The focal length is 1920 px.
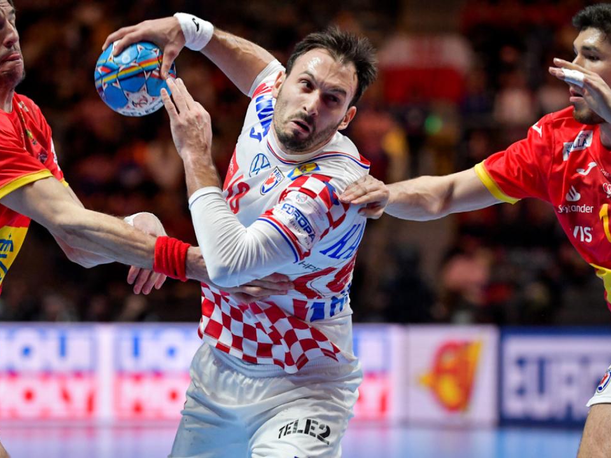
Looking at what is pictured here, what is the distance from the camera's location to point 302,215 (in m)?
7.69

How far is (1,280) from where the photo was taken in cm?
846

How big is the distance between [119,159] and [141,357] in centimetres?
546

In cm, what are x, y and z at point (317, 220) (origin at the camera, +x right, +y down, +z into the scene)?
(5, -3, 780)

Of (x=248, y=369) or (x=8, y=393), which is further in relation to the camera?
(x=8, y=393)

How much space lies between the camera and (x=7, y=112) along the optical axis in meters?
8.51

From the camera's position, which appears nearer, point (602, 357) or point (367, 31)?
point (602, 357)

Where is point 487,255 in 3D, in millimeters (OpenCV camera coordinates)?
(2217, 321, 23429)

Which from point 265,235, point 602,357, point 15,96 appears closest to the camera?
point 265,235

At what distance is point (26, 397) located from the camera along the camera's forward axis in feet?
67.0

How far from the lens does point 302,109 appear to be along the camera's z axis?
26.9ft

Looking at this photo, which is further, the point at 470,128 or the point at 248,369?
the point at 470,128

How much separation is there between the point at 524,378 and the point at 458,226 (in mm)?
4852

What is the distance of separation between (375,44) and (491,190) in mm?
19958

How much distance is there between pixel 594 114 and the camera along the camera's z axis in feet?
29.2

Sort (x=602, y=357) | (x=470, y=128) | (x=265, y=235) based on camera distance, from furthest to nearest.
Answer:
(x=470, y=128), (x=602, y=357), (x=265, y=235)

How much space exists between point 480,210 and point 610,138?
52.5 feet

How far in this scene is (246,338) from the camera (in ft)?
27.9

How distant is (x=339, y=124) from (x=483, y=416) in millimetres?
12486

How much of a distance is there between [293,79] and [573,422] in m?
12.5

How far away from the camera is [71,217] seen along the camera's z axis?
7.76 meters

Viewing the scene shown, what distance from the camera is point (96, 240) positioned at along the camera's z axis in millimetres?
7836

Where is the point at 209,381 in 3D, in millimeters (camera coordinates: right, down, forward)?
(-432, 685, 8613)
